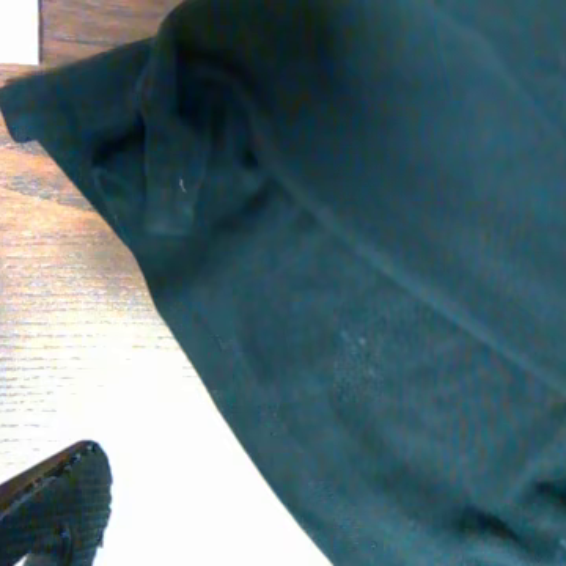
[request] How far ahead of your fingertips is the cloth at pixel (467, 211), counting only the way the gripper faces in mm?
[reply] 151mm
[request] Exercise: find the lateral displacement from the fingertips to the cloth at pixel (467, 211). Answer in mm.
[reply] right: 59mm
